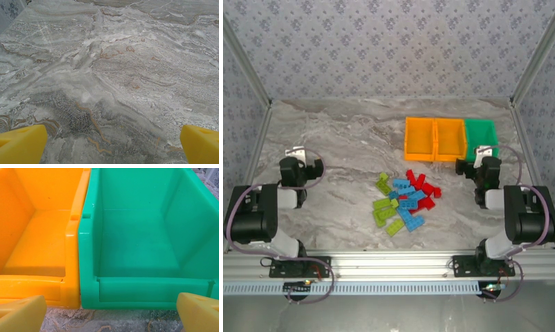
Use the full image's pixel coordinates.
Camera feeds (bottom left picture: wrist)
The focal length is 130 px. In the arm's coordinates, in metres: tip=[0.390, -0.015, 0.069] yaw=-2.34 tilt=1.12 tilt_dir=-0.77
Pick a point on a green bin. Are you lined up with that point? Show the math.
Green bin: pixel (137, 236)
Where the gripper would land if it went straight down: (111, 310)
Gap right in the image ≈ 0.039 m
Gap up in the image ≈ 0.108 m
Image right, in the arm's axes = (cos(yaw), sin(yaw)) = (cos(-2.34), sin(-2.34)) = (-0.696, -0.718)
Image up, in the arm's axes = (-sin(yaw), cos(yaw)) = (0.718, -0.696)
Move = gap right × image right + gap up × image up = 0.039 × (-0.696, -0.718) + 0.108 × (0.718, -0.696) = (0.050, -0.103) m
Goal = tip + move = (0.390, -0.015) + (0.050, -0.103) = (0.440, -0.118) m
Length of the move = √(0.050² + (-0.103)²) = 0.114 m
Lined up (within 0.02 m)? 0.114 ≥ 0.02, so no
